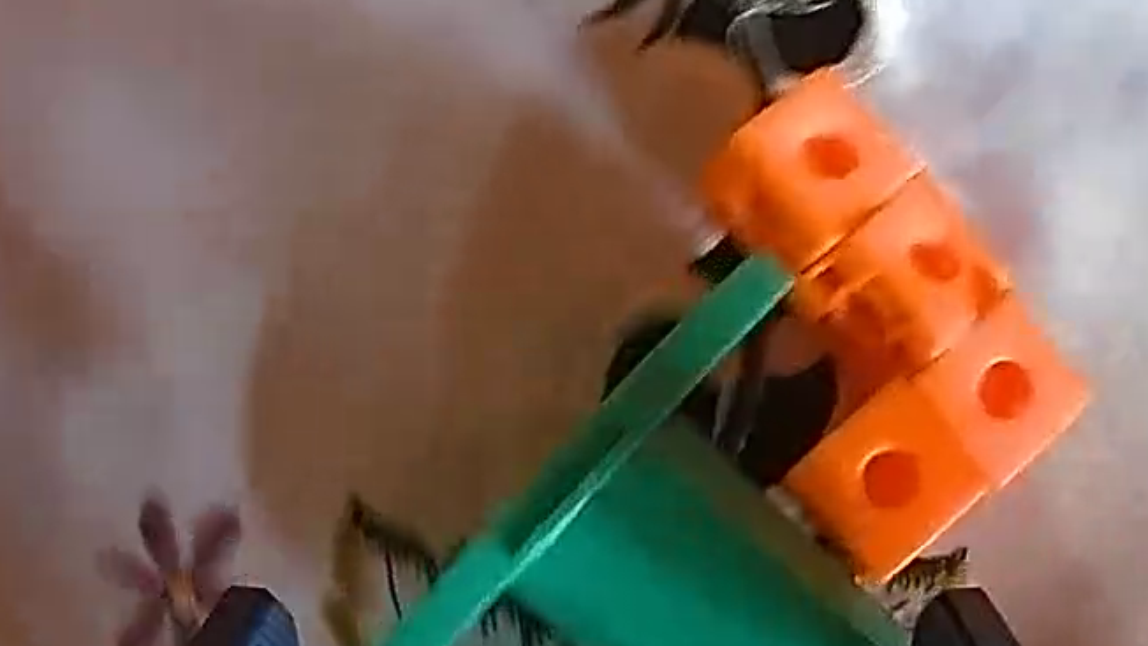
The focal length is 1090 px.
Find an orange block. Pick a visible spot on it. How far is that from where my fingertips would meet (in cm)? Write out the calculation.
Where the fingertips would meet: pixel (610, 608), depth ≈ 12.9 cm
Orange block: pixel (816, 157), depth ≈ 14.0 cm
Forward = object depth - fingertip depth = 14.0 - 12.9 = 1.1 cm
Right of the fingertips ≈ 2.7 cm
Down from the fingertips ≈ -5.7 cm
Straight-line distance = sqrt(forward^2 + right^2 + down^2) = sqrt(1.1^2 + 2.7^2 + (-5.7)^2) = 6.4 cm
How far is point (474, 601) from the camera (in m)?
0.119
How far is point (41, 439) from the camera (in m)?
0.159
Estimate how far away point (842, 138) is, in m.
0.141
